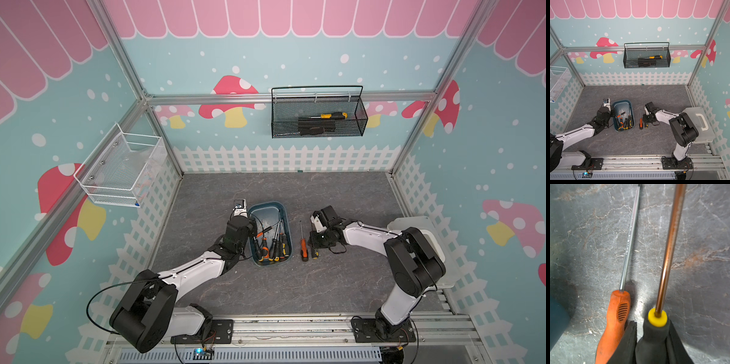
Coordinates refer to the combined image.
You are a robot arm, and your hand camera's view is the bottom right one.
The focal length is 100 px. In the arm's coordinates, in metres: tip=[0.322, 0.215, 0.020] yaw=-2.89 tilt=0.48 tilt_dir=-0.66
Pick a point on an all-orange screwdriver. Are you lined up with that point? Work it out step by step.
All-orange screwdriver: pixel (616, 316)
Going straight down, the gripper lands at: (653, 322)
Gap right in the image ≈ -0.029 m
Gap up in the image ≈ 0.013 m
Image right, in the arm's axes = (cos(yaw), sin(yaw)) = (cos(-2.89), sin(-2.89)) = (-0.969, -0.249)
Image up, in the arm's axes = (-sin(yaw), cos(yaw)) = (0.249, -0.969)
Move = gap right · image right + gap up · image up = -0.029 · (-0.969, -0.249) + 0.013 · (0.249, -0.969) = (0.031, -0.005) m
New position = tip + move = (0.322, 0.215) + (0.031, -0.005) = (0.353, 0.210) m
Distance to move = √(0.031² + (-0.005)²) = 0.031 m
Lined up (within 0.02 m)? 0.031 ≥ 0.02, so no
